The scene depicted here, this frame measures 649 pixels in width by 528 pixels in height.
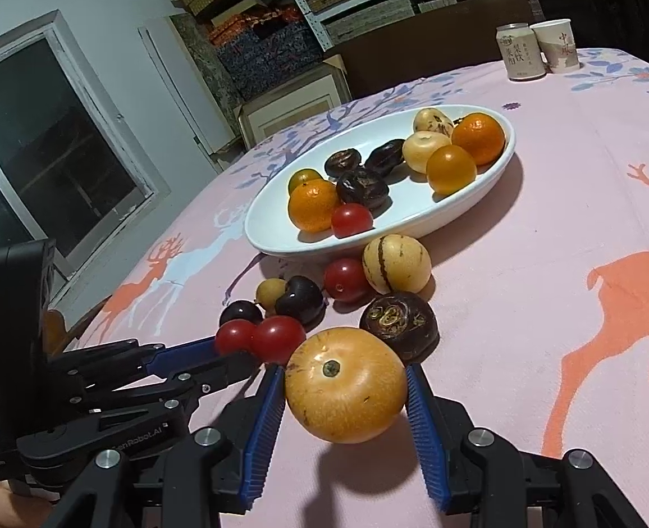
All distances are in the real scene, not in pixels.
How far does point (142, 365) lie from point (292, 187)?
0.698 ft

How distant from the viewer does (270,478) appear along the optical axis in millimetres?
147

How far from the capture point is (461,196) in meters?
0.19

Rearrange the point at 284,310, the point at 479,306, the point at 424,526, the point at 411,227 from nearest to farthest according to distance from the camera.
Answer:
the point at 424,526 < the point at 479,306 < the point at 411,227 < the point at 284,310

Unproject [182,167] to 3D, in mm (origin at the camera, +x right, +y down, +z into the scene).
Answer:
(-689, -469, 1528)

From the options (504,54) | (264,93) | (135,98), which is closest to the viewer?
(504,54)

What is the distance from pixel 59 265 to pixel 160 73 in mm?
1007

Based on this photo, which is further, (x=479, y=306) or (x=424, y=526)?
(x=479, y=306)

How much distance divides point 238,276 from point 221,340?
0.434 ft

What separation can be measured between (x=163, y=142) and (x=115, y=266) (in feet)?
2.02

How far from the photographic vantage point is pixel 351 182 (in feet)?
0.88

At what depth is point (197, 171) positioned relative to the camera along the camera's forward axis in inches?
62.76

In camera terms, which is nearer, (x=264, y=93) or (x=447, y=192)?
(x=447, y=192)

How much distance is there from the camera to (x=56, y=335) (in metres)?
0.75

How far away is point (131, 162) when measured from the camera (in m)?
1.38

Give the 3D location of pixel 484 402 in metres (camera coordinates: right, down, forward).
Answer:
(0.068, 0.059, 0.127)

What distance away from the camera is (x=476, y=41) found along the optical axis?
1.03 meters

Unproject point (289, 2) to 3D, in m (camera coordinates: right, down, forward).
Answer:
(-0.235, -1.561, 1.621)

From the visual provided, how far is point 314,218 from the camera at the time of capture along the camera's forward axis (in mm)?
276

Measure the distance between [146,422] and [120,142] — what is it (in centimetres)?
161.9

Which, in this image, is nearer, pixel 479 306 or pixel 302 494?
pixel 302 494

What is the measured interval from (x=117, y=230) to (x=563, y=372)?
1.58m

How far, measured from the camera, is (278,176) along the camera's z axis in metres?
0.39
